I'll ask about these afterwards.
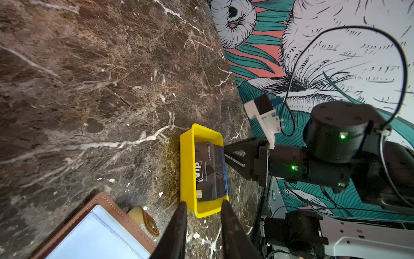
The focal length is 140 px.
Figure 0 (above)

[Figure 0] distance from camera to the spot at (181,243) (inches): 2.8
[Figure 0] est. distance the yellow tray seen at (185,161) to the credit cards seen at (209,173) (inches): 1.8
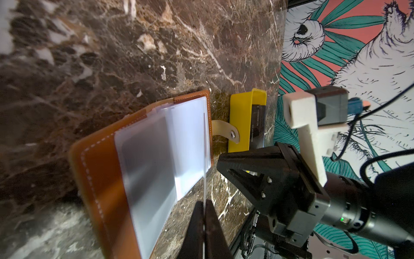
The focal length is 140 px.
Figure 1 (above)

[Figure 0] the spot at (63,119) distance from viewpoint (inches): 5.8
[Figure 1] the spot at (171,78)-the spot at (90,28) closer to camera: spot at (90,28)
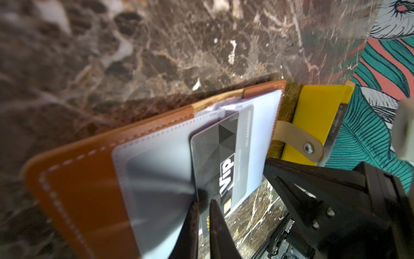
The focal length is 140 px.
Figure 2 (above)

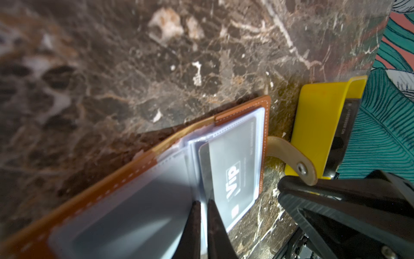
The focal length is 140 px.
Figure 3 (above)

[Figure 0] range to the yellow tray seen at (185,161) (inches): 9.2
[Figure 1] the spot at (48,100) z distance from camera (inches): 3.1
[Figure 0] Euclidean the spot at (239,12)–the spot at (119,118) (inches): 24.1
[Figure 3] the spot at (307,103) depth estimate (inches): 6.2
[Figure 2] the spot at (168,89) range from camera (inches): 2.7
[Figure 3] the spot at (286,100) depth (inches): 6.0
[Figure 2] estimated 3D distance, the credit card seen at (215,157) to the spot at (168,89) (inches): 1.8
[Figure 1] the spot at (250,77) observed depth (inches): 12.9
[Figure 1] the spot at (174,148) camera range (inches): 5.7
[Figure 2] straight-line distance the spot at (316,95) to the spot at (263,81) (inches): 3.7
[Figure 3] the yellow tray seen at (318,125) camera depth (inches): 5.9
